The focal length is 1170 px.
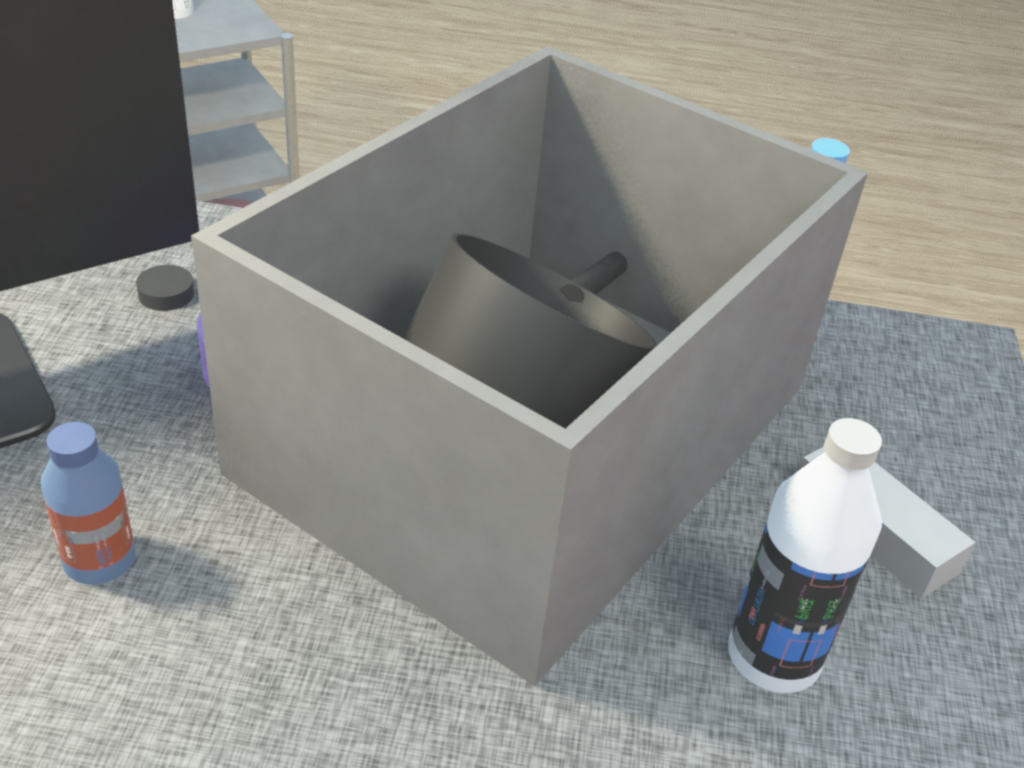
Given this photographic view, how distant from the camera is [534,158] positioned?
41.66 inches

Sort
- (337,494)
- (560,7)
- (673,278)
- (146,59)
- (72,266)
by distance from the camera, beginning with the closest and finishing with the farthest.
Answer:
1. (337,494)
2. (146,59)
3. (72,266)
4. (673,278)
5. (560,7)

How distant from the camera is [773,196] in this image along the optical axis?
93.6 centimetres

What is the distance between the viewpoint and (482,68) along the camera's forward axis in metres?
3.394

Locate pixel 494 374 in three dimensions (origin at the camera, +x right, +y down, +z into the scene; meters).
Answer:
(-0.012, -0.006, 0.791)

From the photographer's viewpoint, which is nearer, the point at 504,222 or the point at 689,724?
the point at 689,724

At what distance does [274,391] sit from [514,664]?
0.244 m

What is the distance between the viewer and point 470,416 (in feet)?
2.211

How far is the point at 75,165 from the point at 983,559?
75.4 cm

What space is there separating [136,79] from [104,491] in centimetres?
31.5

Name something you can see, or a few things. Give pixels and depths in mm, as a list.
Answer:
- pot [526, 329]: 781 mm

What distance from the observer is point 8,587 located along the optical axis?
80.6cm

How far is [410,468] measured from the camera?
0.738 metres

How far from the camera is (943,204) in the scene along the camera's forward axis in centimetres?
301.2

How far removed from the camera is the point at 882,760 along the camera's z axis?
756 millimetres

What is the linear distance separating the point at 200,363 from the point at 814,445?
0.523 m

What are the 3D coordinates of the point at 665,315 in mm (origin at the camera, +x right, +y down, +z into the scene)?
(140, -63, 1069)
